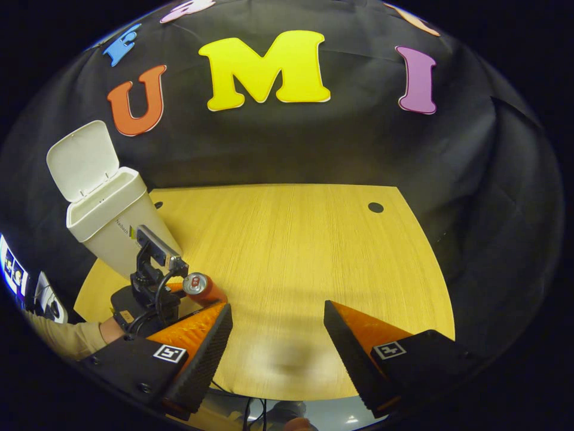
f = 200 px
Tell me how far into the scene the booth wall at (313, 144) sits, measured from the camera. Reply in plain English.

Somewhere near 22.4 inches.

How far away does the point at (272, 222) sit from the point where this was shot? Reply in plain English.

Depth: 22.9 inches.

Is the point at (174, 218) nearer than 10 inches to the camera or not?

no

